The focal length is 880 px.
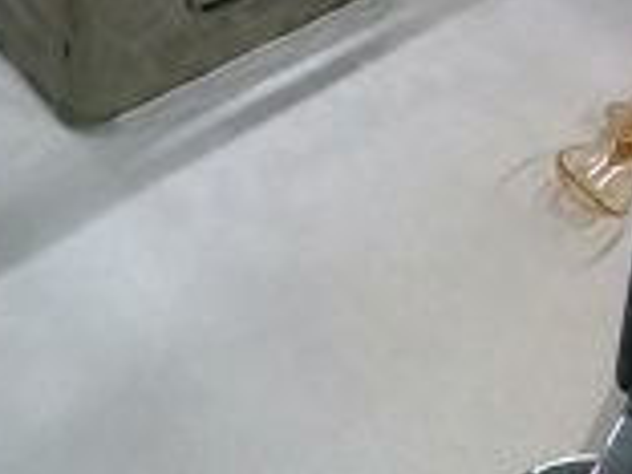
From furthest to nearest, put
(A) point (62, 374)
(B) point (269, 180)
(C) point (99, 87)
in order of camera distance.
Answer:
1. (B) point (269, 180)
2. (C) point (99, 87)
3. (A) point (62, 374)

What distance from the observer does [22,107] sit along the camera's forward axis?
0.811 ft

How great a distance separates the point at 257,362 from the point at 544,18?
0.191m

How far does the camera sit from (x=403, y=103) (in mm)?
290

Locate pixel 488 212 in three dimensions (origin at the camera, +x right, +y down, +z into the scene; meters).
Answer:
(0.050, -0.008, 0.270)

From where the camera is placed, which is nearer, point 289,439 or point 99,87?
point 289,439

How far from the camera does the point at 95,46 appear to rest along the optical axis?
22.2 cm

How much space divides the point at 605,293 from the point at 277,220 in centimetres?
9.7

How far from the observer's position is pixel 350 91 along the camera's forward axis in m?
0.287

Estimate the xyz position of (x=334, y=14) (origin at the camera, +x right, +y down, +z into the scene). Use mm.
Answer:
(6, -78, 307)

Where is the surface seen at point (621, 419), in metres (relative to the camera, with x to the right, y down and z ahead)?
(0.075, 0.045, 0.232)

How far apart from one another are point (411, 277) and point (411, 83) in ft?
0.258

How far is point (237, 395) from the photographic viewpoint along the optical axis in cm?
21.4

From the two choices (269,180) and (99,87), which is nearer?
(99,87)

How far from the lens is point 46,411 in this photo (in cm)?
19.9

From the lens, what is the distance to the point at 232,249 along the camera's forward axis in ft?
0.783

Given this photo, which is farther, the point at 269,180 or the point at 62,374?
the point at 269,180

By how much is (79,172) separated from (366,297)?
0.086 metres

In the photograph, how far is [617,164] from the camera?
0.974 feet

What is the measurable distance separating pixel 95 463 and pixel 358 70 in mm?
158

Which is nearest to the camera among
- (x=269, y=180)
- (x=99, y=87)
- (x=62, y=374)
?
(x=62, y=374)

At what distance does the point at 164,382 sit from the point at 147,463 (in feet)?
0.067

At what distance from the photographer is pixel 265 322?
0.228 meters
